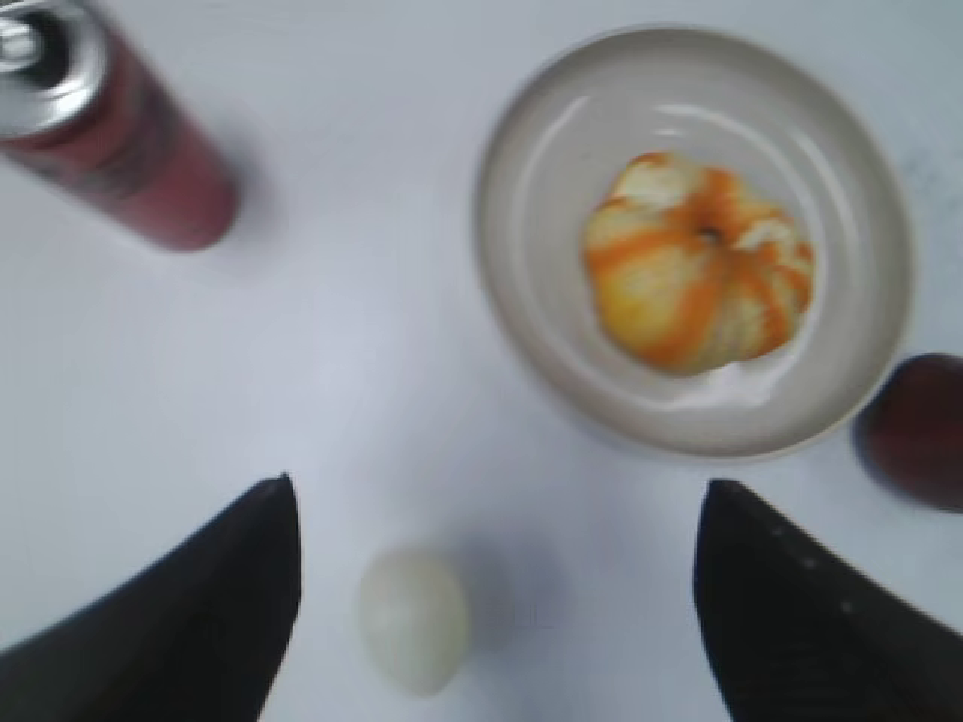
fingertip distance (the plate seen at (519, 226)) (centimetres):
24.5
